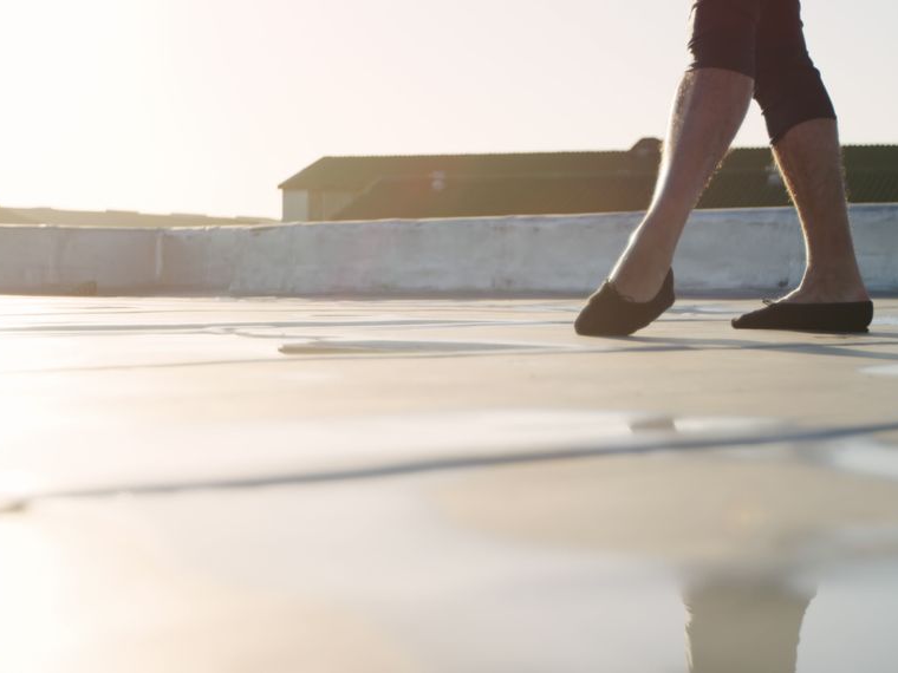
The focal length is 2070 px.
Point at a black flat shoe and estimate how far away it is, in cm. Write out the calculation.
Position in the image: (809, 317)
Opposite edges: (733, 319), (873, 315)
Size in pixels = √((873 − 733)² + (319 − 315)²) = 140 px
Real size ≈ 26.5 cm
Distance = focal length × real size ÷ size in pixels = 2070 × 26.5 ÷ 140 = 391.8 cm
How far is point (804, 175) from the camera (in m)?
3.90
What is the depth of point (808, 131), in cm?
389.3
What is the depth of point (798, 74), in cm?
390.1
